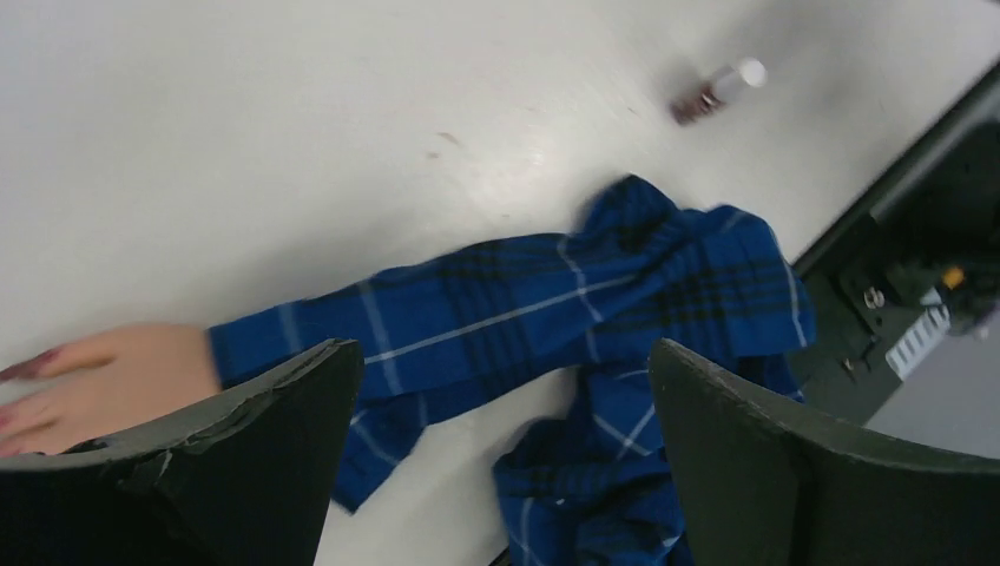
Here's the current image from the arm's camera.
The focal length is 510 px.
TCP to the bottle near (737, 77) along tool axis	21.0 centimetres
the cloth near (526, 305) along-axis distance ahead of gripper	10.4 centimetres
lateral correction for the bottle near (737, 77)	Right
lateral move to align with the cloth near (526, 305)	1.3 centimetres right
